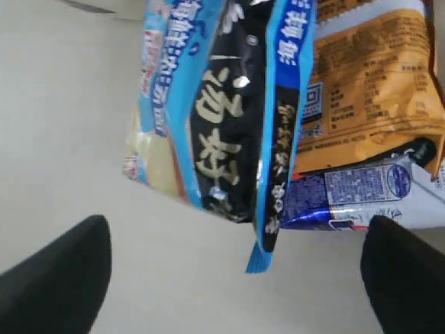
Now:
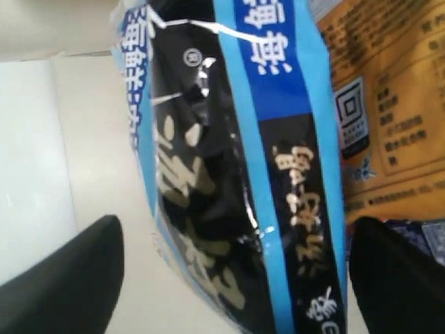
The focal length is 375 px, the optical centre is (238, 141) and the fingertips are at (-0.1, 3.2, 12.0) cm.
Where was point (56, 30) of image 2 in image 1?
out of view
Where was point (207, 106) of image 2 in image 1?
[252, 68]
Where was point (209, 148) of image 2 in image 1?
[247, 91]
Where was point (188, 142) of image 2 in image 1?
[234, 85]
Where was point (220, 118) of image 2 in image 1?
[257, 77]
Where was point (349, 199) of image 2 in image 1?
[302, 146]
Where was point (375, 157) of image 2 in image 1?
[324, 124]
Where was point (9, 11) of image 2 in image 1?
out of view
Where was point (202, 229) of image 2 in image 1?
[225, 136]
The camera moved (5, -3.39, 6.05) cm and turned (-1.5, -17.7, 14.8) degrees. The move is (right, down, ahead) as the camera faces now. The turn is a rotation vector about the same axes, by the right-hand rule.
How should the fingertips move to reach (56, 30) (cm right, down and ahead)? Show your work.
Match in image 1: out of view, so can't triangulate
Depth ≈ 26.9 cm
Right of the camera ≈ -12.9 cm
Down from the camera ≈ -7.8 cm
From the fingertips = (right, down, depth) - fingertips = (-12.9, -7.8, 26.9) - (-0.1, 3.2, 12.0) = (-12.8, -11.0, 14.9) cm
Between the fingers? no
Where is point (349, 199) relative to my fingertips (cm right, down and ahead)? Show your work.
Match in image 1: (302, 146)
Lens distortion: small
Without the rotation = (302, 146) rotated by (1.5, 17.7, -14.8) degrees = (429, 102)
Disparity in y = 102 - 199 = -97 px
Pixels from centre = 102 - 141 = -39 px
Depth = (focal length · move down - pixels from centre · move ahead) / disparity = (375 · (-3.39) - (-39) · 6.05) / (-97) = (-1271.25 - (-235.95)) / (-97) = -1035.3 / (-97) = 10.7 cm
Right of the camera = (x - centre x) · depth / focal length = (349 - 238) · 10.7 / 375 = 3.2 cm
Down from the camera = (y - centre y) · depth / focal length = (199 - 141) · 10.7 / 375 = 1.7 cm
From the fingertips = (right, down, depth) - fingertips = (3.2, 1.7, 10.7) - (-0.1, 3.2, 12.0) = (3.3, -1.5, -1.3) cm
Between the fingers? no
